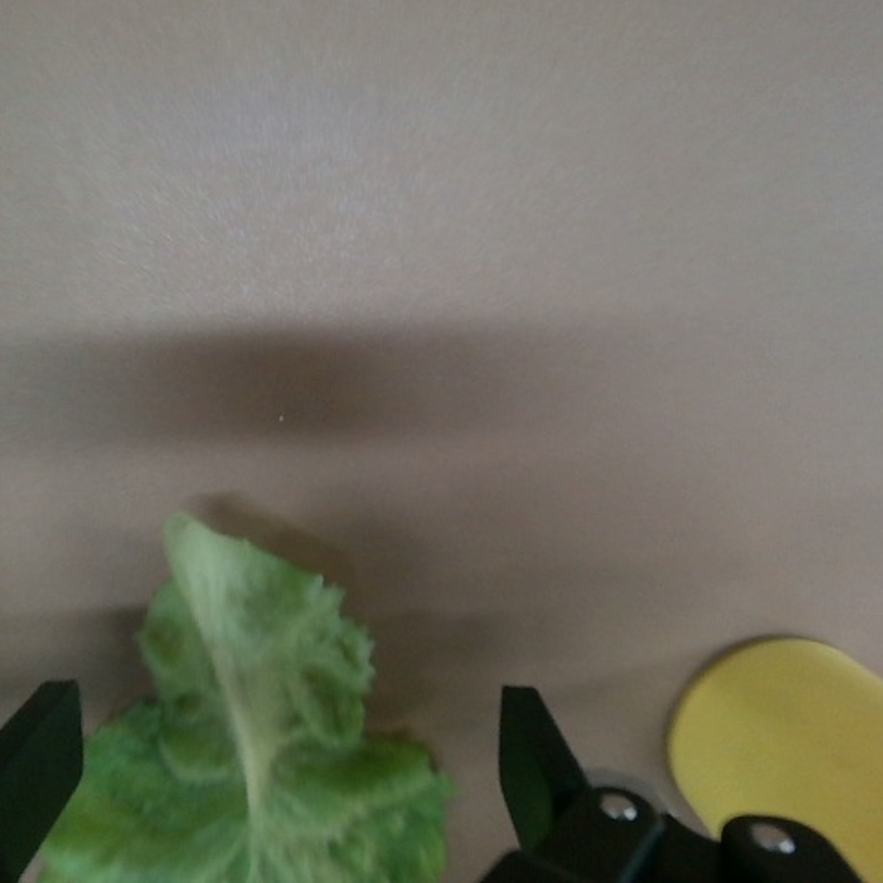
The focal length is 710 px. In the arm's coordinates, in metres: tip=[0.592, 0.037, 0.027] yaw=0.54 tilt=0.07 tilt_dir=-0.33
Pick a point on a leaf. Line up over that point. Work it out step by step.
Leaf: pixel (251, 755)
Where the gripper would land: (298, 668)
Offset right in the image ≈ -0.013 m
Offset up in the image ≈ -0.023 m
Image right, in the arm's axes = (cos(yaw), sin(yaw)) = (cos(0.54), sin(0.54)) = (0.858, 0.514)
Image up, in the arm's axes = (-sin(yaw), cos(yaw)) = (-0.514, 0.858)
Move = offset right * image right + offset up * image up = -0.013 * (0.858, 0.514) + (-0.023) * (-0.514, 0.858) = (0.001, -0.026) m
Goal = tip + move = (0.592, 0.037) + (0.001, -0.026) = (0.593, 0.011) m
Distance to move = sqrt(0.001^2 + (-0.026)^2) = 0.026 m
Already lined up (within 0.02 m)? 0.026 >= 0.02, so no
